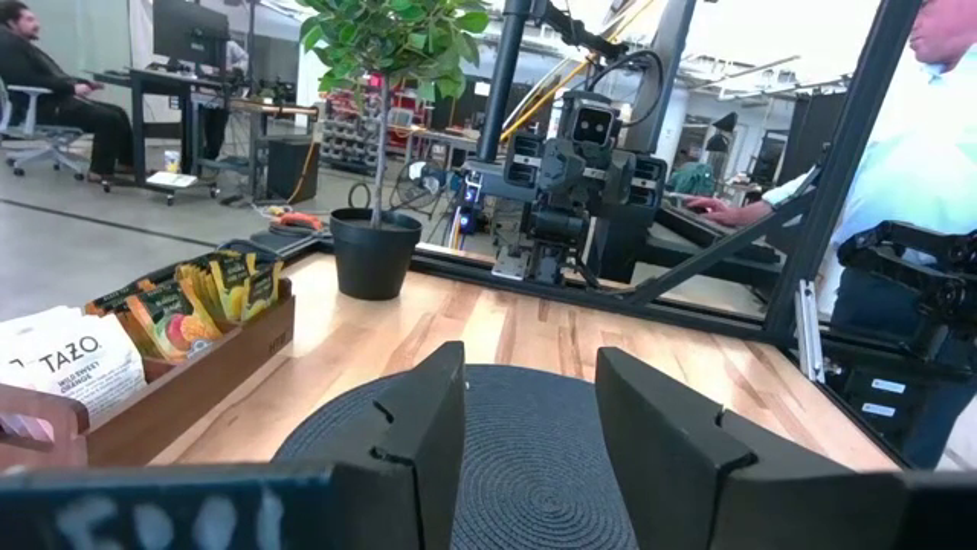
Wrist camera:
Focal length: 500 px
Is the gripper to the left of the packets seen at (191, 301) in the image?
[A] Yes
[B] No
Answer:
[B] No
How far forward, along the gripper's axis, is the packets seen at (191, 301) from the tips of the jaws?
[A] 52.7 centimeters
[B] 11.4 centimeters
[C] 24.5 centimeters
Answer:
[C] 24.5 centimeters
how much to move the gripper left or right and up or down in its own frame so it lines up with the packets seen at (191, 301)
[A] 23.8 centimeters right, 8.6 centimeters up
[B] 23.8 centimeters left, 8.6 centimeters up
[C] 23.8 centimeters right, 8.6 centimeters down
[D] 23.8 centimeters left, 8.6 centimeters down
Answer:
[D] 23.8 centimeters left, 8.6 centimeters down
